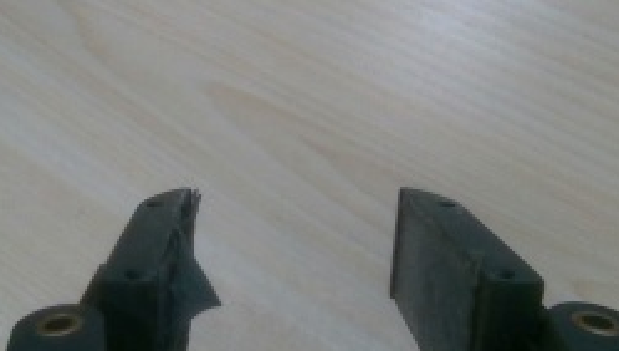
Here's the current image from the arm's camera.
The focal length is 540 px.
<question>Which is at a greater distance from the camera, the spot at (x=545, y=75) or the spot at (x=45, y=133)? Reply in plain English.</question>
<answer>Of the spot at (x=545, y=75) and the spot at (x=45, y=133), the one with the larger depth is the spot at (x=545, y=75).</answer>
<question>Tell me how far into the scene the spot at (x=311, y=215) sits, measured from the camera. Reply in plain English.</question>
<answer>The spot at (x=311, y=215) is at a depth of 18.7 cm.</answer>
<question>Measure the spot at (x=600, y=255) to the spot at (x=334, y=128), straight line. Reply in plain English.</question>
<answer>The distance of the spot at (x=600, y=255) from the spot at (x=334, y=128) is about 10.0 cm.</answer>
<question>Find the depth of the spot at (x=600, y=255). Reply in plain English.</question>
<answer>Measured from the camera, the spot at (x=600, y=255) is 19.3 cm away.</answer>
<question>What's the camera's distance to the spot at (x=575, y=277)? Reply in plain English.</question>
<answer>The distance from the camera to the spot at (x=575, y=277) is 18.7 cm.</answer>
